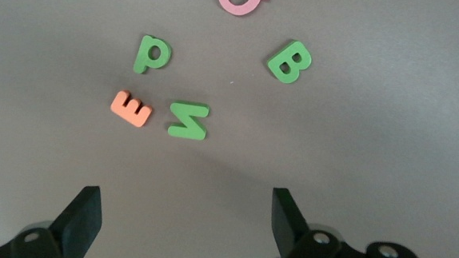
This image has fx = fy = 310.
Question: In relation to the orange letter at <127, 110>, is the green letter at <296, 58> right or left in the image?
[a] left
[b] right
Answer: b

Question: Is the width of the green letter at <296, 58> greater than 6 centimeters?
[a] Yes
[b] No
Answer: b

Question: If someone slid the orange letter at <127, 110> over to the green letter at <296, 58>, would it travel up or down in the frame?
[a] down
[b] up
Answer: b

